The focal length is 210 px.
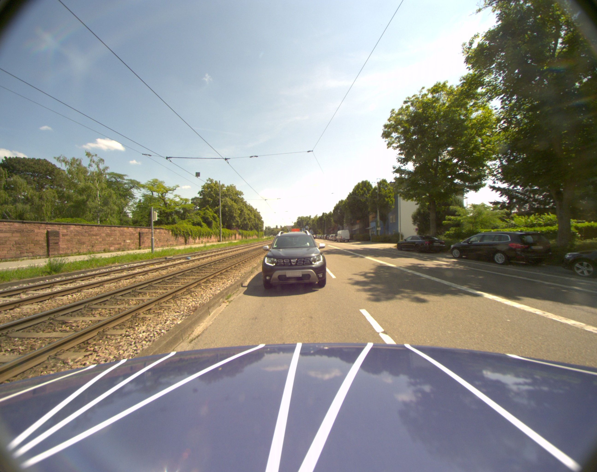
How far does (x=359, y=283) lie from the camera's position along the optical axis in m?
6.88

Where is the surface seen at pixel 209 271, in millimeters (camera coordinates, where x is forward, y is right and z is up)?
(9818, -4237, -1568)

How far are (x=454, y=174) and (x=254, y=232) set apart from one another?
2702 inches

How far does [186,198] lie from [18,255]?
3625 centimetres

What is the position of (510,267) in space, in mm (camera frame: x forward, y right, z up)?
(9909, 9958, -1395)

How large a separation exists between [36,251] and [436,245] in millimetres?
25343

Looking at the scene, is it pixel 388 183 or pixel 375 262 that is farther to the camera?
pixel 388 183

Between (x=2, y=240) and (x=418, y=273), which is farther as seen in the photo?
(x=2, y=240)

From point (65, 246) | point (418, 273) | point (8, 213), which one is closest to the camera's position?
point (418, 273)

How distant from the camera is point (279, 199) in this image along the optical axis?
24.2m

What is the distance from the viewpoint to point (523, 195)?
2765 centimetres

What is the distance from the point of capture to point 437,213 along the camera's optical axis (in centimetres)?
2442

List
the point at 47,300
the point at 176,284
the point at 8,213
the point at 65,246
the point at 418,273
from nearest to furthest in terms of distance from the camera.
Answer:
the point at 47,300, the point at 176,284, the point at 418,273, the point at 65,246, the point at 8,213

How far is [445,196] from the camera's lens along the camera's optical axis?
61.6 feet

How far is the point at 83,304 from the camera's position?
5279 mm

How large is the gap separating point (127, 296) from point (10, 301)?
9.98ft

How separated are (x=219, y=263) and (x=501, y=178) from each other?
16.6 meters

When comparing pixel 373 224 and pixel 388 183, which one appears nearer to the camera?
pixel 388 183

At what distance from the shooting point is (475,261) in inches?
483

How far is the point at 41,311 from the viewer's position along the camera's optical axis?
4.85m

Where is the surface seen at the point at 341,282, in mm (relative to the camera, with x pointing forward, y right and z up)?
(7027, 1393, -1482)

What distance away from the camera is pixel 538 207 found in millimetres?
25497

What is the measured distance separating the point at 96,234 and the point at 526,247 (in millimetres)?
25450
